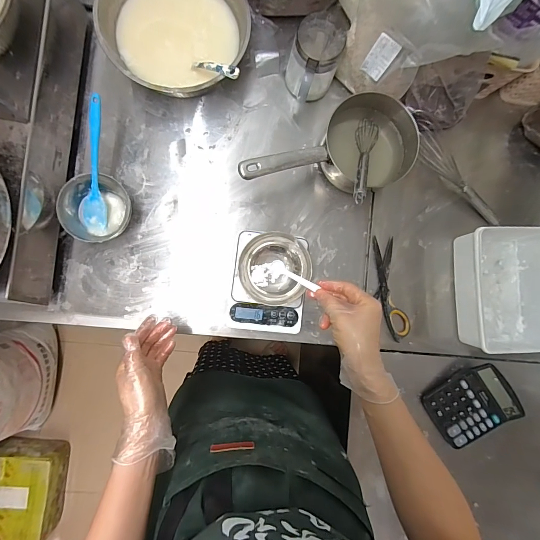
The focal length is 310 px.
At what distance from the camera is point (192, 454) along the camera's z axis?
0.465 m

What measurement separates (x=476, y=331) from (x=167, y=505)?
55.2cm

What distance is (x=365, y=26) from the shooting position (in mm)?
496

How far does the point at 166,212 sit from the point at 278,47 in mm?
373

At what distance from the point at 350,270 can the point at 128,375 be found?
408 mm

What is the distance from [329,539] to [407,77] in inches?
26.34

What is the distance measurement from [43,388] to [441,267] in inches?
52.90

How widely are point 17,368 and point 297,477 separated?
106.1cm

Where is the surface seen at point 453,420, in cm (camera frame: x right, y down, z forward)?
(34.5, 28.3, 58.3)

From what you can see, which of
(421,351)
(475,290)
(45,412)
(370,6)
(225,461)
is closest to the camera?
(225,461)

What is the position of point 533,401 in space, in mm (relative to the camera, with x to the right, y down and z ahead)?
(530, 264, 624)

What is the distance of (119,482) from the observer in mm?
357

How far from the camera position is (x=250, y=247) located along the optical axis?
48.6 cm

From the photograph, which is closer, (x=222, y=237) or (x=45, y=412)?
(x=222, y=237)

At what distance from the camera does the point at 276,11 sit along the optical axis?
1.819 feet

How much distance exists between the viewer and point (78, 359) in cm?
132.2

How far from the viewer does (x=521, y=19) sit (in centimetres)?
47.5

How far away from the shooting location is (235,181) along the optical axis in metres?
0.576

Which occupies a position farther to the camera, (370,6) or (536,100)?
(536,100)

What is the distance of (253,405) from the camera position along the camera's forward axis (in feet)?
2.030

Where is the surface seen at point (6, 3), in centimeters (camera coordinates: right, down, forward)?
(-41.3, -41.6, 48.5)

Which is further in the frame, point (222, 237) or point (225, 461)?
point (222, 237)

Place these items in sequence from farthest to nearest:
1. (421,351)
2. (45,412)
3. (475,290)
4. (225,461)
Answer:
(45,412) → (421,351) → (475,290) → (225,461)
